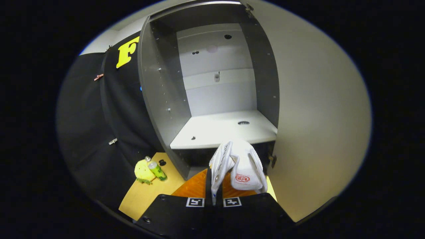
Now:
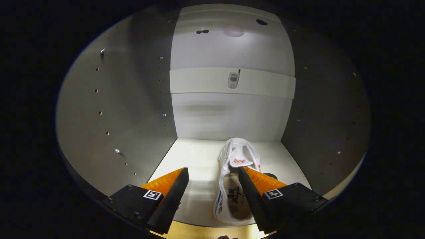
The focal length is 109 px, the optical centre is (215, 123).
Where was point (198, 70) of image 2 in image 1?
[197, 75]
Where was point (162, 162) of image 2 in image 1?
[185, 125]
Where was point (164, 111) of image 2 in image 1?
[183, 98]
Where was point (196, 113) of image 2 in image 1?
[201, 98]
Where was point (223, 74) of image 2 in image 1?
[211, 75]
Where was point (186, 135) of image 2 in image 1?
[197, 113]
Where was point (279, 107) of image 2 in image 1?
[247, 87]
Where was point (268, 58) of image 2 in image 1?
[234, 62]
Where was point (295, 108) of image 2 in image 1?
[257, 86]
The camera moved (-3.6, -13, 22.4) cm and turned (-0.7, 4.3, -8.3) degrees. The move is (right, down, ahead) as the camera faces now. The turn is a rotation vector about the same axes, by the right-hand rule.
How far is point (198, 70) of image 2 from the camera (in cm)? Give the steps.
Match in image 1: (197, 75)
Lens distortion: too large to triangulate
Depth by eye ≈ 24.2 cm
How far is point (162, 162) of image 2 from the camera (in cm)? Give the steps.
Match in image 1: (185, 125)
Lens distortion: too large to triangulate
Depth by eye ≈ 23.5 cm
